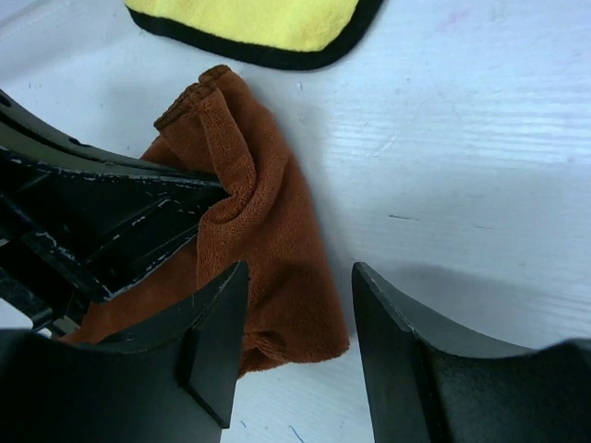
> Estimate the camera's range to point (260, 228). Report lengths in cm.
Around 16.7 cm.
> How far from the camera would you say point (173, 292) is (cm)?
Around 22.8 cm.
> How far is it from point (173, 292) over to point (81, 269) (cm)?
Around 7.4 cm.
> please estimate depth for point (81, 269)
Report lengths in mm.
Around 159 mm.
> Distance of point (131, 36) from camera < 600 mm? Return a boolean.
True
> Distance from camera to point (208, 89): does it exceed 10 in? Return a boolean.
False
